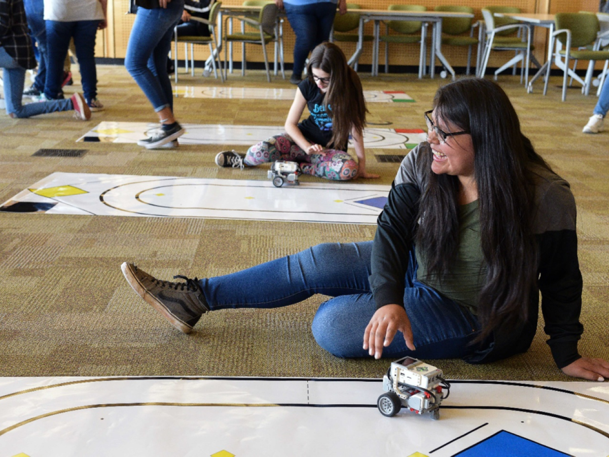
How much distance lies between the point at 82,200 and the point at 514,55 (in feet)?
26.5

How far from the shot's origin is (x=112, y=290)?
2079mm

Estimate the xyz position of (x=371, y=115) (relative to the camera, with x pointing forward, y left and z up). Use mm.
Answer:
(5533, -551, 926)

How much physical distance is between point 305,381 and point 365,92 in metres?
5.87

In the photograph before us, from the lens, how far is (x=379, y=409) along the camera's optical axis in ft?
4.87

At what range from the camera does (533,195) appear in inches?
55.5

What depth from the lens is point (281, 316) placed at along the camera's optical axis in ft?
6.41

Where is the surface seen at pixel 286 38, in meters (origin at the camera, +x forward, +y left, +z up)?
(9.27, 0.25, 2.61)

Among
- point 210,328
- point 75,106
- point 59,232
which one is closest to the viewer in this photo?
point 210,328

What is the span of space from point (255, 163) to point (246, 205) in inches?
26.2

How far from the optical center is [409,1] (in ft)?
31.1

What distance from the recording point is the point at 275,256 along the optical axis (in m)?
2.39

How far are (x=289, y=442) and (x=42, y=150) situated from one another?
3079 mm

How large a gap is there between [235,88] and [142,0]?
357 centimetres

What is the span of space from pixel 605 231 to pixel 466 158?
1659mm

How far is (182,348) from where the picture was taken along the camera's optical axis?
68.7 inches

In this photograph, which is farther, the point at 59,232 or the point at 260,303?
the point at 59,232

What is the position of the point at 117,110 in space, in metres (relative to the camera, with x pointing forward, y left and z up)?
(5.37, 1.48, 0.93)

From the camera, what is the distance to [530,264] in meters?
1.42

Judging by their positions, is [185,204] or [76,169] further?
[76,169]

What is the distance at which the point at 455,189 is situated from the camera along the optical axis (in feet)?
4.91

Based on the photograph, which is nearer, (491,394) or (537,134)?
(491,394)

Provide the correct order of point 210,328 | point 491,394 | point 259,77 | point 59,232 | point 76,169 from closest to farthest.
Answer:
1. point 491,394
2. point 210,328
3. point 59,232
4. point 76,169
5. point 259,77
